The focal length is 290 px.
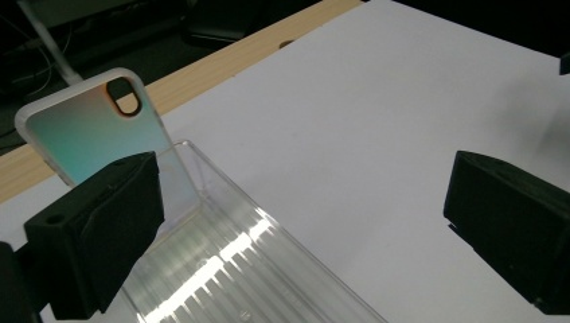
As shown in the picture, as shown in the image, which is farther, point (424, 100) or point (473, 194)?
point (424, 100)

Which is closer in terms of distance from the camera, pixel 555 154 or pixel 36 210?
pixel 36 210

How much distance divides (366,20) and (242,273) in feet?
1.604

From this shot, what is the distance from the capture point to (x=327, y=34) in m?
0.497

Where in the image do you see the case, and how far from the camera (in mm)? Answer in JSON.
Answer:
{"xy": [90, 132], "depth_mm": 193}

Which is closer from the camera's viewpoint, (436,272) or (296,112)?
(436,272)

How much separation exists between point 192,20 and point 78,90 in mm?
910

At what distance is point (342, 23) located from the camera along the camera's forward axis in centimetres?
52.2

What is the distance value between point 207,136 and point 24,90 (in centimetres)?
149.5

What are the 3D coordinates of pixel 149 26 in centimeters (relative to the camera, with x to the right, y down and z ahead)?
(-80.4, -81.0, 173.3)

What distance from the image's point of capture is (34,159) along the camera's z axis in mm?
346

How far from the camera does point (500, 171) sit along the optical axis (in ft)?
0.252

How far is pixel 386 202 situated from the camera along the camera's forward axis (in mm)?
297

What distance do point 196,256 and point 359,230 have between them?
0.496 feet

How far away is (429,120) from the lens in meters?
0.373

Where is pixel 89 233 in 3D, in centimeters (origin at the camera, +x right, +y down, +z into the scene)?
(-4.1, 1.5, 6.1)

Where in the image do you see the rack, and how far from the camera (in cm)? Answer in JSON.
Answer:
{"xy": [256, 268], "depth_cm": 25.2}

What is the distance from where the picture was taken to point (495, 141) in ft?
1.158

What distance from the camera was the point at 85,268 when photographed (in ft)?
0.198
